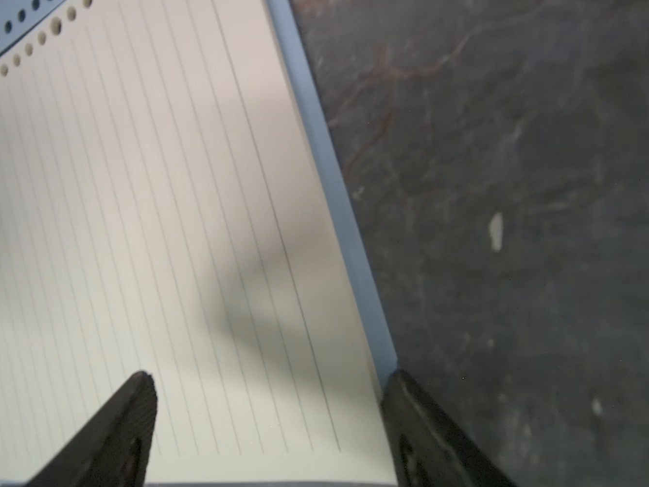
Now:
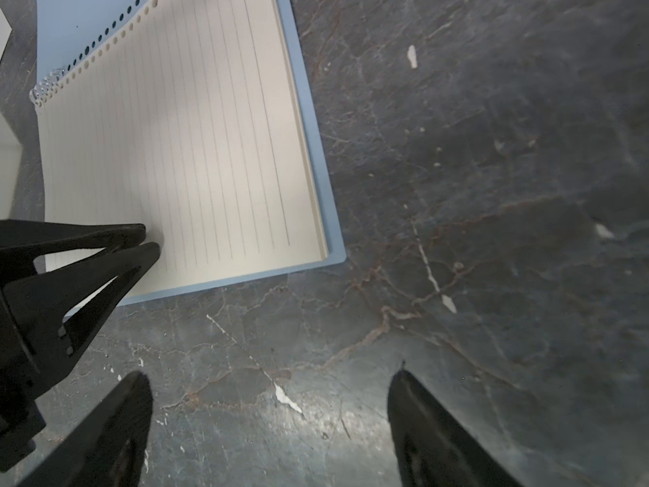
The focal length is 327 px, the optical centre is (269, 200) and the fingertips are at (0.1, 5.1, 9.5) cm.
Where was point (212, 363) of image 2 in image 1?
out of view
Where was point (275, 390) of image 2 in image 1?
out of view
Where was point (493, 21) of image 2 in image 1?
[634, 229]
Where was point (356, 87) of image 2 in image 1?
[399, 243]
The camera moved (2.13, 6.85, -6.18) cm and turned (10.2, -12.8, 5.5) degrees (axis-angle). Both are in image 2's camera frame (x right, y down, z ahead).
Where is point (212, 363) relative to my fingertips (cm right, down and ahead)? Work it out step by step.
In image 1: out of view, so can't triangulate
Depth by eye ≈ 17.9 cm
Right of the camera ≈ -3.1 cm
Down from the camera ≈ 8.3 cm
From the fingertips = (right, down, depth) - fingertips = (-3.1, 8.3, 17.9) - (0.1, 5.1, 9.5) = (-3.2, 3.2, 8.4) cm
Would the fingertips close on that exact spot? no
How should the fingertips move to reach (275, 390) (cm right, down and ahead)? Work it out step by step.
In image 1: out of view, so can't triangulate
Depth by eye ≈ 15.7 cm
Right of the camera ≈ 0.3 cm
Down from the camera ≈ 8.5 cm
From the fingertips = (right, down, depth) - fingertips = (0.3, 8.5, 15.7) - (0.1, 5.1, 9.5) = (0.2, 3.4, 6.2) cm
Would the fingertips close on that exact spot? no
